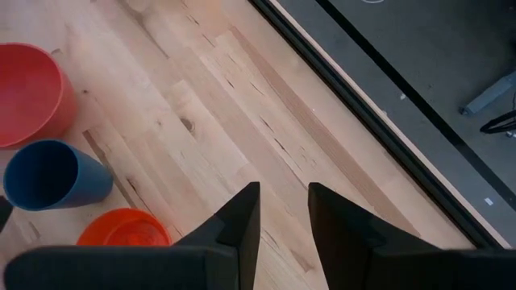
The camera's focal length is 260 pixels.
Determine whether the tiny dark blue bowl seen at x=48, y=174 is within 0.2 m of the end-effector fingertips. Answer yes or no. no
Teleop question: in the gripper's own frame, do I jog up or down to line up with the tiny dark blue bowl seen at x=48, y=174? down
